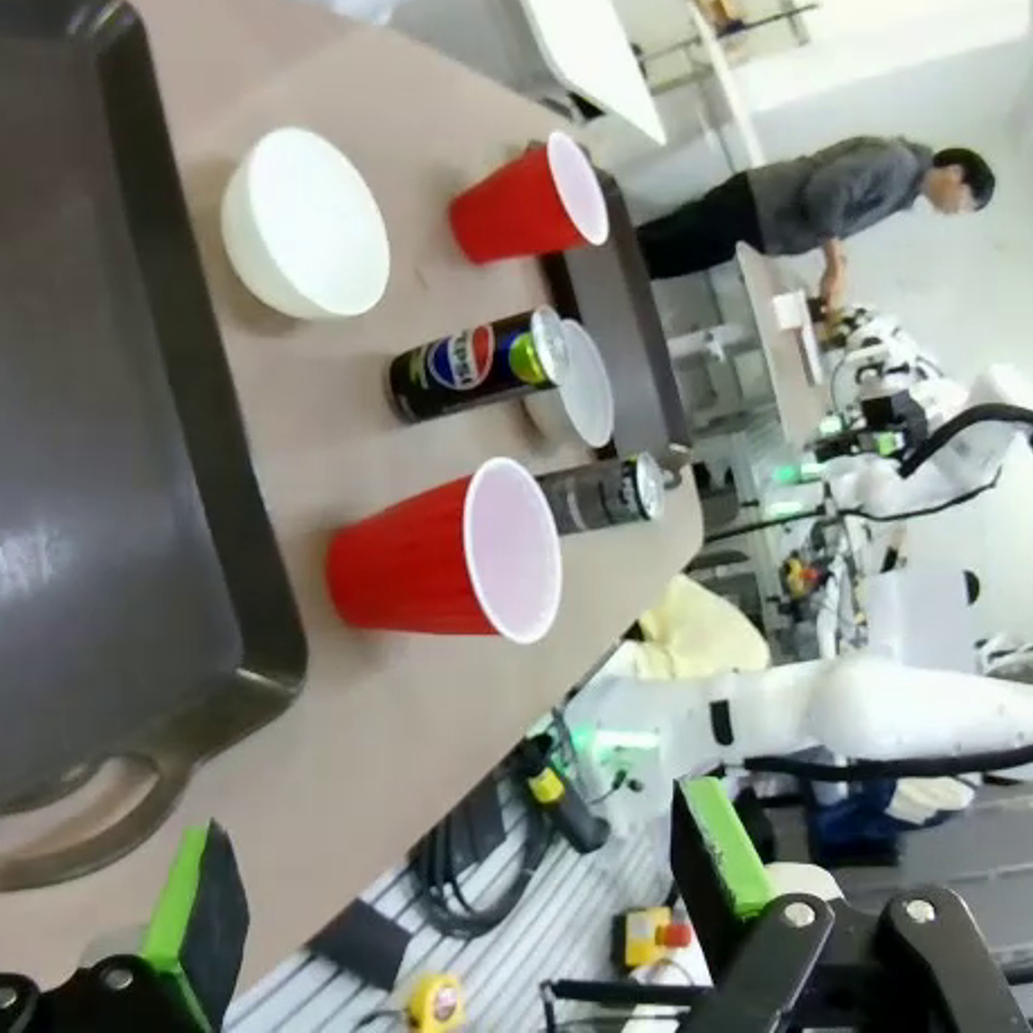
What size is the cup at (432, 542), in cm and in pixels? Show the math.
Actual size ≈ 12.8 cm
Edges: (336, 534), (560, 554)
Size in the image = √((560 - 336)² + (554 - 534)²) = 225 px
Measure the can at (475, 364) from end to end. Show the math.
Actual size ≈ 11.8 cm
Edges: (387, 387), (564, 342)
Size in the image = √((564 - 387)² + (387 - 342)²) = 183 px
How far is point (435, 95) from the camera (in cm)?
68.6
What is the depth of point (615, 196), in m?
1.02
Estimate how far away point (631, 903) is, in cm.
104.1
